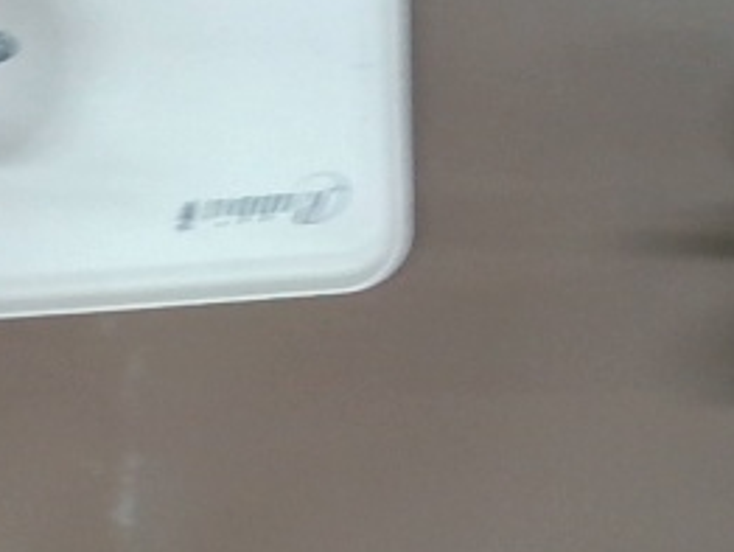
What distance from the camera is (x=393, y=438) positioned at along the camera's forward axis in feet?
2.043

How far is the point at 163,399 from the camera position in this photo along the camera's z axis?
594 mm

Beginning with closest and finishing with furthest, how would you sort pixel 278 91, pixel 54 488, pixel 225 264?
pixel 278 91 → pixel 225 264 → pixel 54 488

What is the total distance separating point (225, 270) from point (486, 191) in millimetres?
139

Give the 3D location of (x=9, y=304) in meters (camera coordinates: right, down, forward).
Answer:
(-0.189, 0.015, 0.556)

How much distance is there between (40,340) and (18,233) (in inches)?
2.48

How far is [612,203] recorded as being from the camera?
0.581 meters

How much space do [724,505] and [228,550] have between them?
0.940ft

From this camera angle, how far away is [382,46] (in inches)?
20.77

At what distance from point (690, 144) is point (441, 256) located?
0.444ft

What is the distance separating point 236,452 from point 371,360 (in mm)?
93

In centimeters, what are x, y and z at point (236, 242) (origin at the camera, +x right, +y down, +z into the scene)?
(-6.8, -1.7, 56.0)

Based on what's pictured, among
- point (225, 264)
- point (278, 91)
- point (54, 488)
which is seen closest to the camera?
point (278, 91)

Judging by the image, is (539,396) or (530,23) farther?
(539,396)

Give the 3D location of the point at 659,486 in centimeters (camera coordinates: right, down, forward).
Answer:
(16.3, 11.9, 65.8)

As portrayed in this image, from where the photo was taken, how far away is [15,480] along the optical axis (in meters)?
0.603

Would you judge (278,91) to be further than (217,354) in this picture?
No

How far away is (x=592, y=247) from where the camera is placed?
1.936 feet

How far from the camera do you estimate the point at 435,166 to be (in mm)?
560

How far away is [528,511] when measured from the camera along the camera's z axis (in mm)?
654

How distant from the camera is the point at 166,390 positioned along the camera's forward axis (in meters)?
0.593

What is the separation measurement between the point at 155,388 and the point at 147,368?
1.3cm

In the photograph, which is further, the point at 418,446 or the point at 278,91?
the point at 418,446
